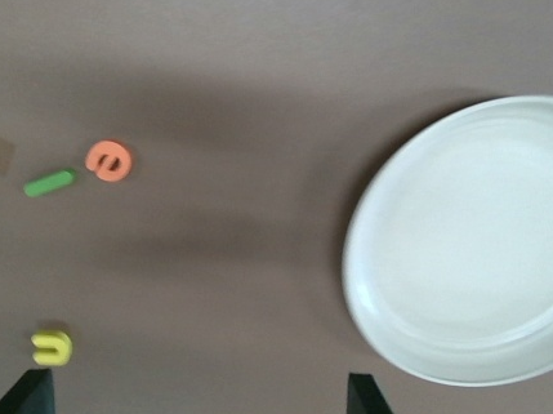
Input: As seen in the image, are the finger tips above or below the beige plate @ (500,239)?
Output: below
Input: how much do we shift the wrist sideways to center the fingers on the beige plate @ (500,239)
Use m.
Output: right by 0.187 meters
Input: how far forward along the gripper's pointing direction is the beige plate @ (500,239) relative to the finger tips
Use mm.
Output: 166 millimeters
